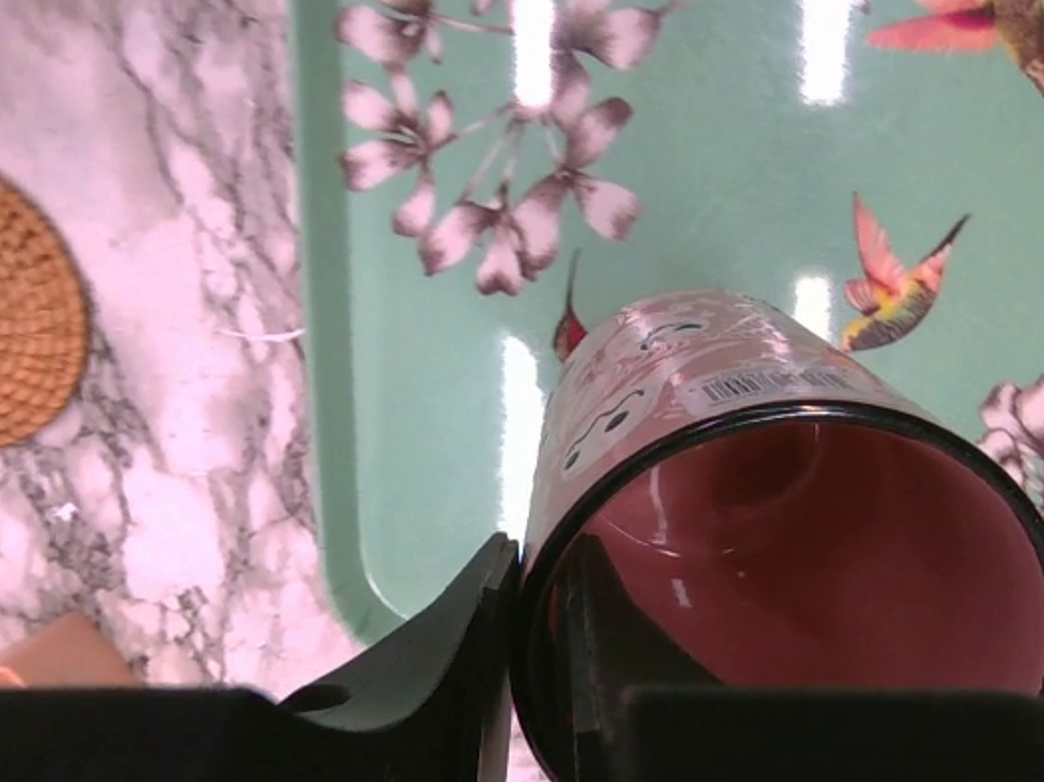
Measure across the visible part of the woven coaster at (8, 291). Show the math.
Physical size ~ 9.1 cm
Opposite edges: (11, 190), (11, 442)
Apparent size = 442 - 190 = 252 px
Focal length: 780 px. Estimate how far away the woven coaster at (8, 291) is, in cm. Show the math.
Distance from the camera = focal length * physical size / apparent size = 780 * 9.1 / 252 = 28.2 cm
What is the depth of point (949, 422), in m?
0.280
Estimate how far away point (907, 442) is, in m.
0.150
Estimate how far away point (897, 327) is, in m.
0.270
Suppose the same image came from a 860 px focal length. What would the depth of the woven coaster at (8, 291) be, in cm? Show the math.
Distance from the camera = focal length * physical size / apparent size = 860 * 9.1 / 252 = 31.1 cm
